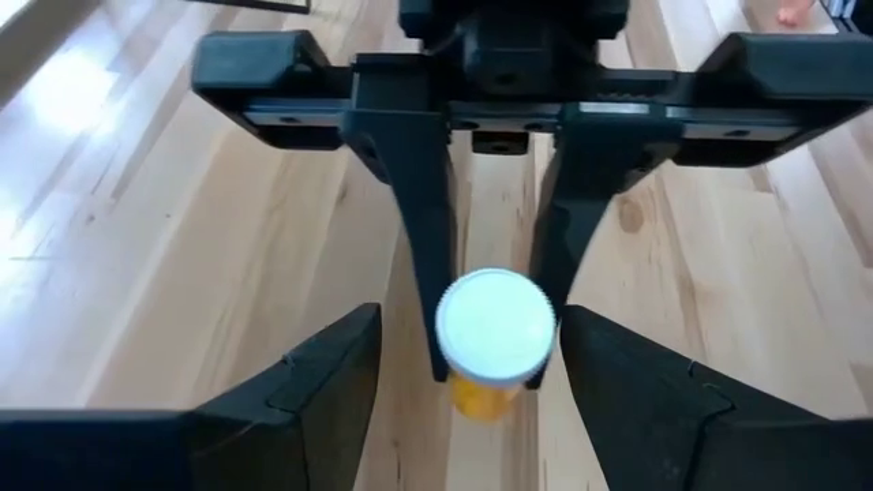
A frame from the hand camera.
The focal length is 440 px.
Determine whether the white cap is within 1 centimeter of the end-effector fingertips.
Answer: No
